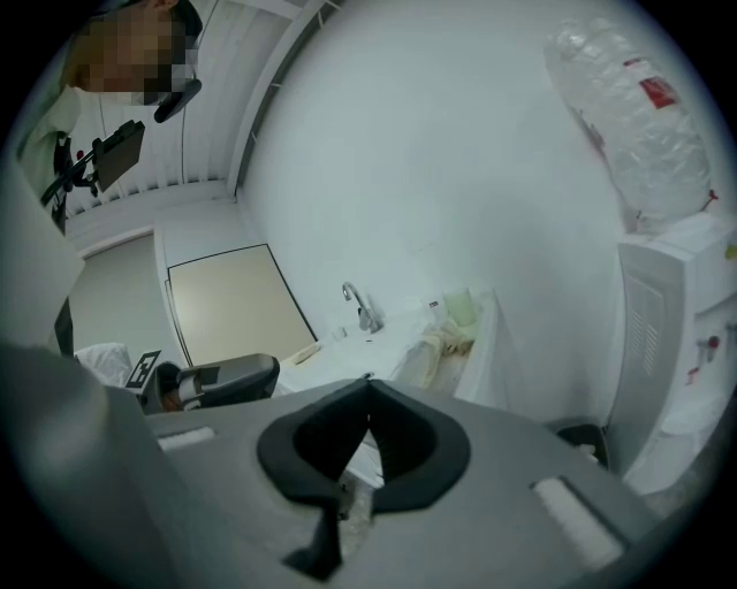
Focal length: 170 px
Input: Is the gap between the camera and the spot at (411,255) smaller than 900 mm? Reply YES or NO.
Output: YES.
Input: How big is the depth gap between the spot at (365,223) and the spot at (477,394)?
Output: 499 mm.
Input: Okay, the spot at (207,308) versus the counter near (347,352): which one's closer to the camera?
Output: The counter near (347,352).
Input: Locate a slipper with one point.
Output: Slipper not visible.
